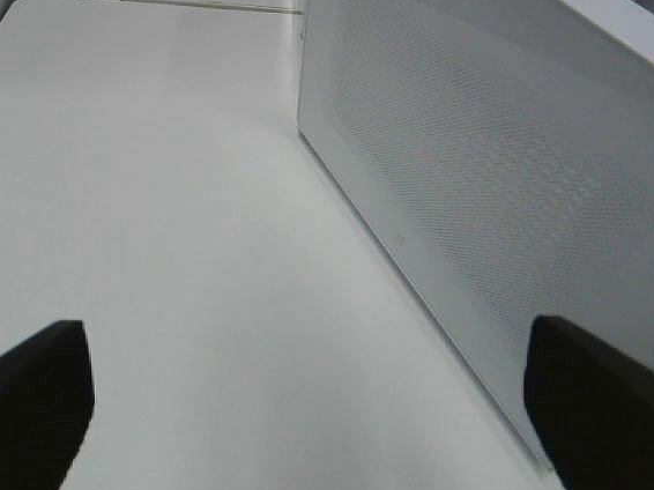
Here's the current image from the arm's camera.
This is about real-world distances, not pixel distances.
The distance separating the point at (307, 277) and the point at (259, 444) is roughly 12.0 centimetres.
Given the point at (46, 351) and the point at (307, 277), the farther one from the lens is the point at (307, 277).
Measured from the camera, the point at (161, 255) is 40.7 centimetres away.
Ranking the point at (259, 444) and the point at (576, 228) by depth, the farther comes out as the point at (259, 444).
